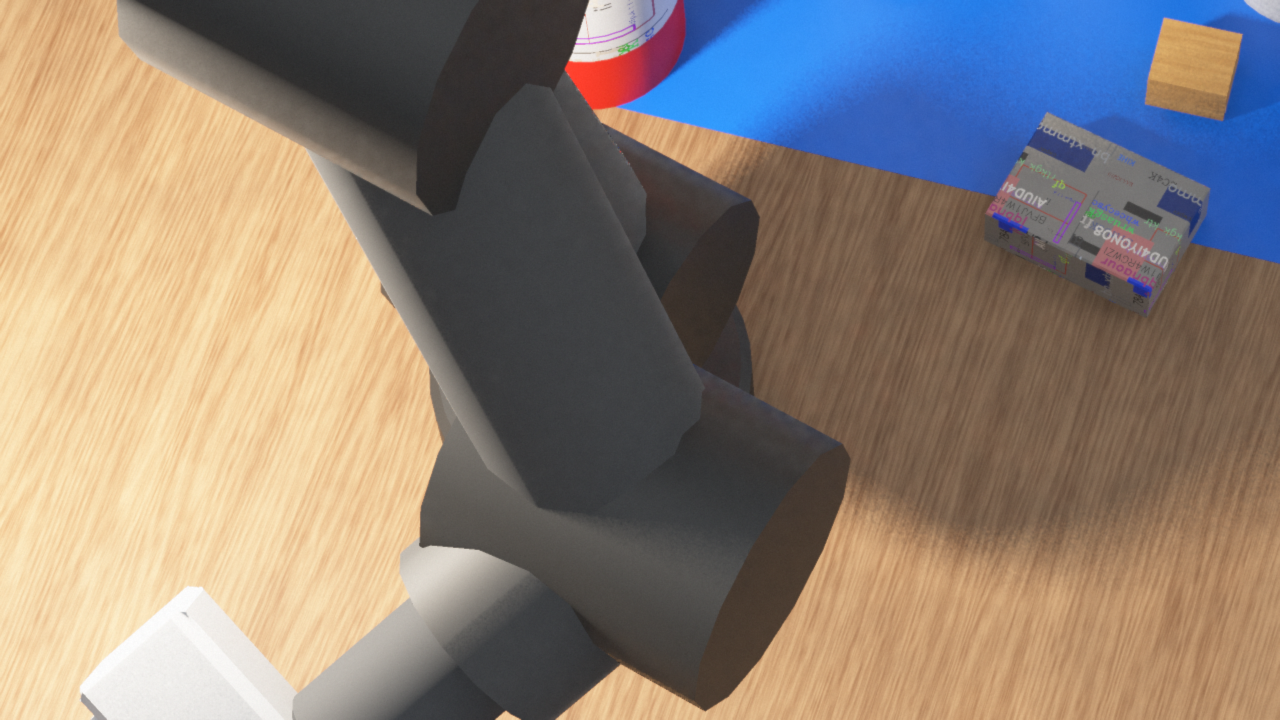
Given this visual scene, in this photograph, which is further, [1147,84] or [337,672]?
[1147,84]

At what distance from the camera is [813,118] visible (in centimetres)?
160.3

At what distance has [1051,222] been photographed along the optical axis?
154.8 centimetres

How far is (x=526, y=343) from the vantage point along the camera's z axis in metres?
1.178

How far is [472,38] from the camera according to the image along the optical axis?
3.592 feet

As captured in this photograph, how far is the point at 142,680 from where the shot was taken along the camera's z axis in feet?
4.170

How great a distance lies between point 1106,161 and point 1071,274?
0.047m

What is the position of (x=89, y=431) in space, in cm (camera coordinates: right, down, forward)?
(-22.0, 2.9, 156.3)

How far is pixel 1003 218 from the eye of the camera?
155.0cm

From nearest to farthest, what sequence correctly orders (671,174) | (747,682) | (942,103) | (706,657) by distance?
(706,657)
(671,174)
(747,682)
(942,103)

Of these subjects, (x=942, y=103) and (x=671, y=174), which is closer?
(x=671, y=174)

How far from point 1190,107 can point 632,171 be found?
1.002ft

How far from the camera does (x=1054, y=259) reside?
1.554 m

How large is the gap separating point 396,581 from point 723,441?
0.334 meters

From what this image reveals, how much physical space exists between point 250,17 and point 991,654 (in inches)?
19.97

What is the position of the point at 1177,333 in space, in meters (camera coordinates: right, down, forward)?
(0.213, -0.010, 1.552)

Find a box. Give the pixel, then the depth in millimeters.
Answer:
[1096, 214], 1549 millimeters

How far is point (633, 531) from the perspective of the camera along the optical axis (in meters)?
1.213
